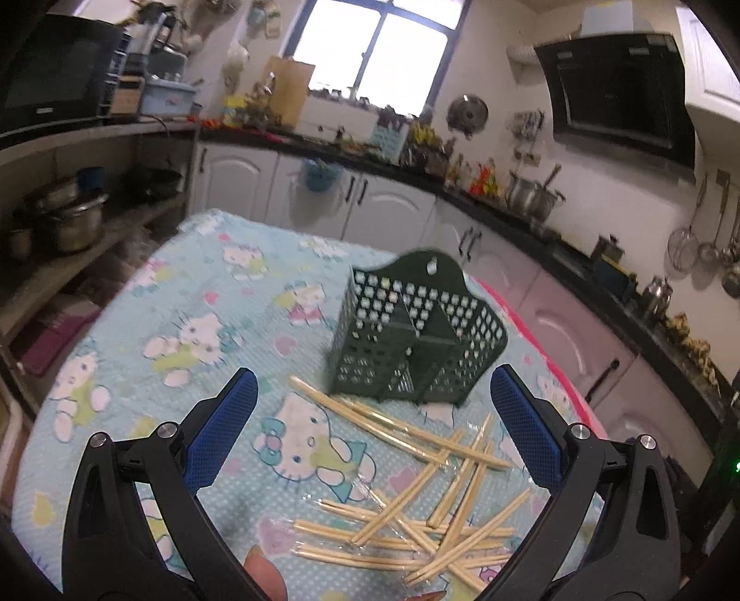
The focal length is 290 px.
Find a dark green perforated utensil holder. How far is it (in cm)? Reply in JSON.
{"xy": [415, 336], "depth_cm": 26.3}
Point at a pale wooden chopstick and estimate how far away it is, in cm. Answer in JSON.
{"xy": [422, 453], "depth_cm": 24.9}
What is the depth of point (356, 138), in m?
1.649
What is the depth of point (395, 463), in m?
0.239
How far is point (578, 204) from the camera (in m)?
1.089
